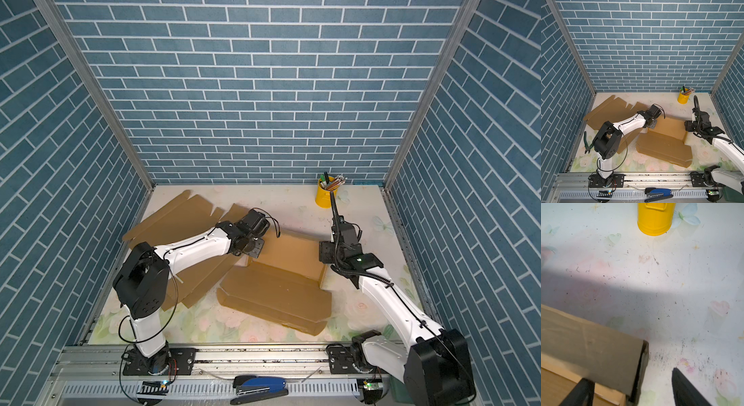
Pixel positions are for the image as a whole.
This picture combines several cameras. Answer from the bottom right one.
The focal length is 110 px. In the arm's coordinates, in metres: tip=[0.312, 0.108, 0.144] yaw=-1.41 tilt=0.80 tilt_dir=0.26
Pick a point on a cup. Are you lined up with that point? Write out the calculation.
Cup: at (654, 218)
Where the gripper would land if lowered straight down: (637, 361)
Error right in the picture ≈ 0.048 m
Error up in the picture ≈ 0.287 m
Picture right, in the arm's axes = (cos(yaw), sin(yaw)) = (cos(-1.41), sin(-1.41)) = (0.160, -0.987)
Picture up, in the arm's axes = (-sin(yaw), cos(yaw)) = (0.987, 0.160)
Move = error right · picture right + error up · picture up = 0.048 · (0.160, -0.987) + 0.287 · (0.987, 0.160) = (0.291, -0.001) m
Target = tip + move = (0.312, 0.108) + (0.291, -0.001) = (0.603, 0.107) m
Distance to move = √(0.291² + (-0.001)²) = 0.291 m
Lined up (within 0.02 m)? 0.291 ≥ 0.02, so no
